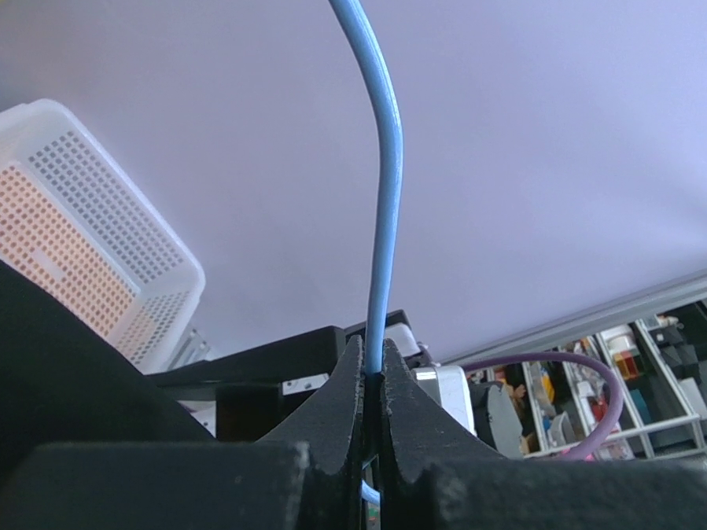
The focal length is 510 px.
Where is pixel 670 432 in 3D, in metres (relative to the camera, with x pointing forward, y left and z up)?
(3.869, -2.507, -1.328)

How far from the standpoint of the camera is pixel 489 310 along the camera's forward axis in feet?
2.704

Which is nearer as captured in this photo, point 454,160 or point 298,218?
point 454,160

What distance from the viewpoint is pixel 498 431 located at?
28.6 cm

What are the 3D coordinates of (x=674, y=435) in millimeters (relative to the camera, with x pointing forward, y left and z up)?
(3864, -2536, -1346)

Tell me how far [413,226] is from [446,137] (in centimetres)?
14.3

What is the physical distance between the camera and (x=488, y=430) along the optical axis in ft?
0.914

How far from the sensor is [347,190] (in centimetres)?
75.7

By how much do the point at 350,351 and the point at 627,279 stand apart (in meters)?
0.770

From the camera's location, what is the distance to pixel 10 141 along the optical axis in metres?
0.695

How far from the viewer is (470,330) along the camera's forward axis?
33.40 inches

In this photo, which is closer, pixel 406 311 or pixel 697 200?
pixel 697 200

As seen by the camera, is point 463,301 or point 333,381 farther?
point 463,301

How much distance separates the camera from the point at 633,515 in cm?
3.0

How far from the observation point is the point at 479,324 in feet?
2.758

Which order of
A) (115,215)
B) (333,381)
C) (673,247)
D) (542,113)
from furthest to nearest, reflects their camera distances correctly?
1. (115,215)
2. (673,247)
3. (542,113)
4. (333,381)

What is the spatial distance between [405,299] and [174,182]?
0.404 metres

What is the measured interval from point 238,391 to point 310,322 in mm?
627

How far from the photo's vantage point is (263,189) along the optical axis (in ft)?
2.544

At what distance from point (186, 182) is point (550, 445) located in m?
4.226

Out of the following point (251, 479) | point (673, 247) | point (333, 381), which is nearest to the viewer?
point (251, 479)

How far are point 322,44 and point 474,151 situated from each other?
9.69 inches

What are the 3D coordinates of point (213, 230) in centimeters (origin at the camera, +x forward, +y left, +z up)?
(82.2, 22.1, 5.4)
